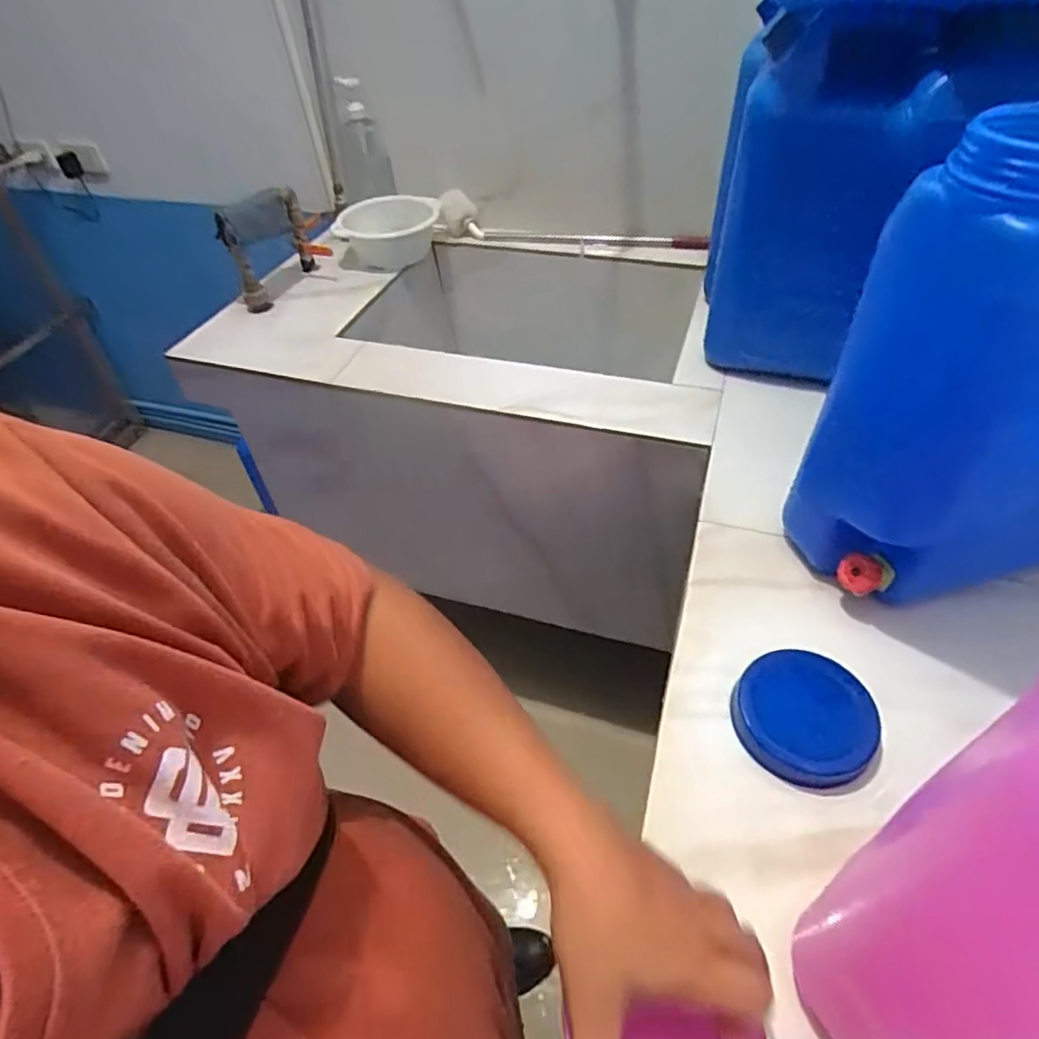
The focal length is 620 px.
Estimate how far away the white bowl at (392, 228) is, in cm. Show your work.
Edge pixels: (330, 232), (434, 232)
Real size ≈ 21.7 cm
Size in the image = 434 - 330 = 104 px
Distance from the camera = focal length · real size / size in the image = 620 · 21.7 / 104 = 129.4 cm
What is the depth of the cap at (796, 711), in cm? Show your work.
Edge pixels: (731, 719), (880, 719)
Real size ≈ 13.4 cm
Size in the image = 880 - 731 = 149 px
Distance from the camera = focal length · real size / size in the image = 620 · 13.4 / 149 = 55.8 cm
